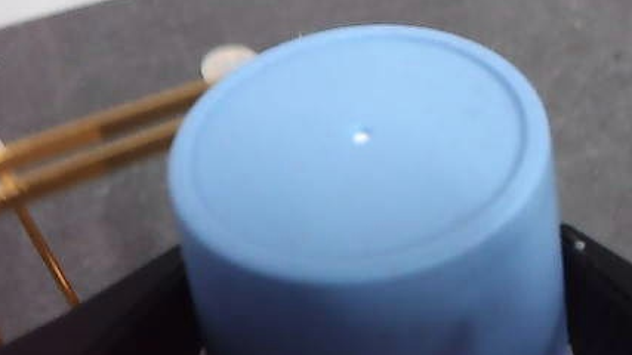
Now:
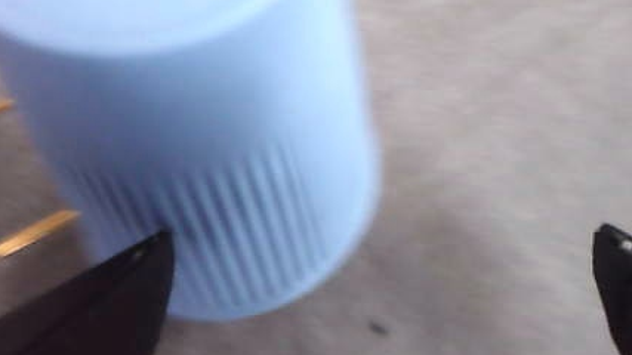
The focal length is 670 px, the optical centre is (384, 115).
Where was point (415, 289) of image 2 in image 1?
out of view
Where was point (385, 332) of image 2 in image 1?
out of view
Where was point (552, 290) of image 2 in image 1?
out of view
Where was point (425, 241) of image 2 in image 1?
out of view
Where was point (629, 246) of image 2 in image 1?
on the gripper
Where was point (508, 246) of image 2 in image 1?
out of view
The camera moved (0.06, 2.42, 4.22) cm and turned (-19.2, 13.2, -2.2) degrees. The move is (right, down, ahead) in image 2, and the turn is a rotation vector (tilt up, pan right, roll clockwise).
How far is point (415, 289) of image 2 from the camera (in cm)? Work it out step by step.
Same point in image 1: out of view, so can't triangulate
Estimated depth ≈ 23.5 cm
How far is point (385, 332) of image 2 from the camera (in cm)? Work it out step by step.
Same point in image 1: out of view, so can't triangulate
Estimated depth ≈ 22.5 cm
